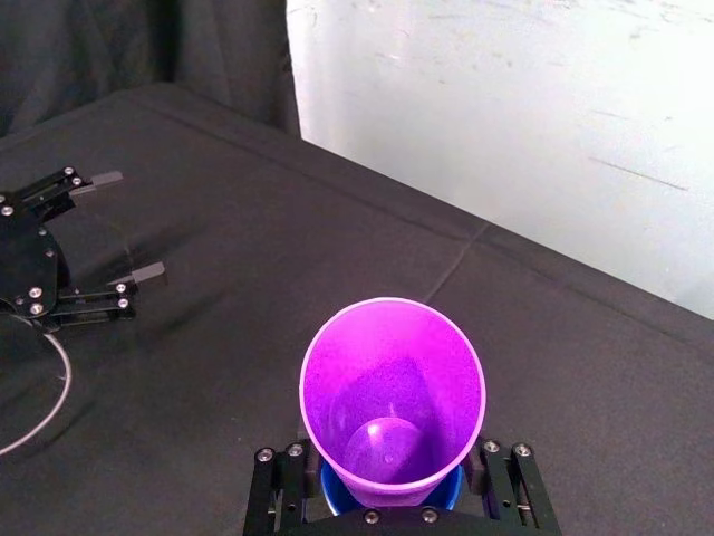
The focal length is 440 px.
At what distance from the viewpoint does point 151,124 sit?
23.67 inches

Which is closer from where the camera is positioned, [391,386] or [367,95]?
[391,386]

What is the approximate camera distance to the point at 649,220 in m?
0.601

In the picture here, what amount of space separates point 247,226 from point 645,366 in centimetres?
37.5

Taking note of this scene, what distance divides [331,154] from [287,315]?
248 millimetres

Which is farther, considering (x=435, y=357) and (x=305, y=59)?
(x=305, y=59)

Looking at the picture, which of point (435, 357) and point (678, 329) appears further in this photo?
point (678, 329)

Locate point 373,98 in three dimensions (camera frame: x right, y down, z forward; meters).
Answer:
(0.022, -0.322, 0.801)

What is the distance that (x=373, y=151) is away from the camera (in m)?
0.879

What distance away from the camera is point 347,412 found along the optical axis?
189mm

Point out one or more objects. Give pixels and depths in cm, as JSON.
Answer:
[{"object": "purple cup", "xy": [392, 392], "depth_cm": 19.2}]

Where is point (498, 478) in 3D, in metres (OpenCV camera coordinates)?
(0.045, 0.068, 0.145)

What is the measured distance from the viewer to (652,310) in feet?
1.205

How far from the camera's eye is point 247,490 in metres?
0.279

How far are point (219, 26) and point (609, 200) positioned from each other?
65.9 cm

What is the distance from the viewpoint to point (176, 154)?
54.9 cm

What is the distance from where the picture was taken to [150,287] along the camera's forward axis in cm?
27.1

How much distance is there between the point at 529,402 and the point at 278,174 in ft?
1.187
